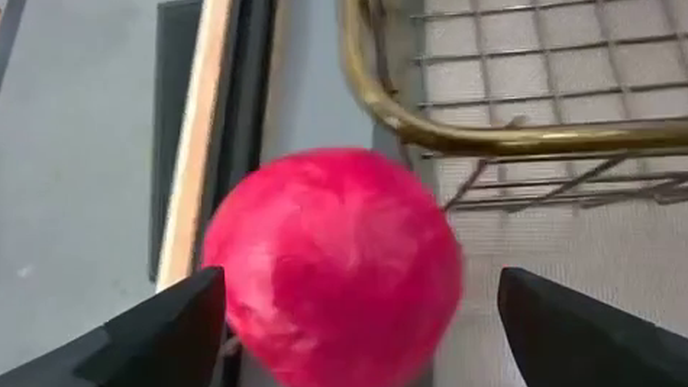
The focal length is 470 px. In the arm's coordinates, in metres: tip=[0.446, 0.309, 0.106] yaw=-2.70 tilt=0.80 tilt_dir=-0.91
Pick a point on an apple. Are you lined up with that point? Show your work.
Apple: at (332, 276)
Where the gripper would land if lowered vertically: (367, 291)
Error right in the image ≈ -0.009 m
Error up in the image ≈ 0.003 m
Image right, in the arm's axes = (cos(yaw), sin(yaw)) = (cos(-2.70), sin(-2.70)) = (-0.904, -0.427)
Image up, in the arm's axes = (-sin(yaw), cos(yaw)) = (0.427, -0.904)
Move = error right × image right + error up × image up = -0.009 × (-0.904, -0.427) + 0.003 × (0.427, -0.904) = (0.009, 0.001) m
New position = tip + move = (0.446, 0.309) + (0.009, 0.001) = (0.455, 0.310) m
Length of the move = √(0.009² + 0.001²) = 0.009 m
Lined up (within 0.02 m)? 0.009 < 0.02, so yes
